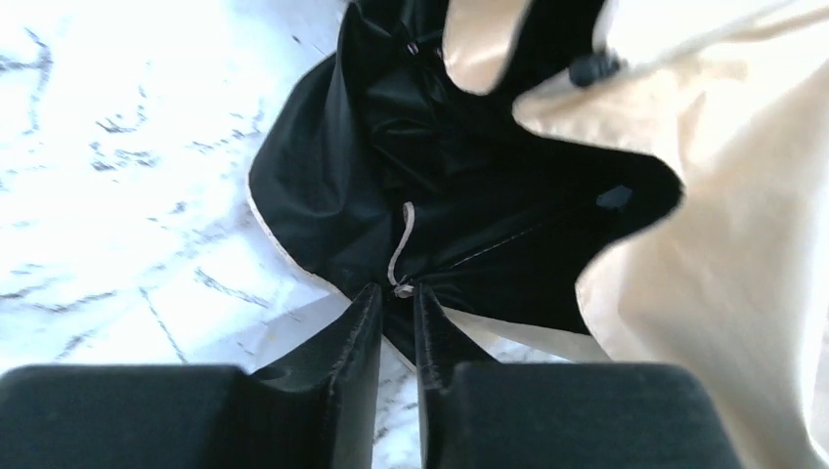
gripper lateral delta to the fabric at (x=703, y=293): 6.9 cm right.
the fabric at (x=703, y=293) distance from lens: 9.1 cm.
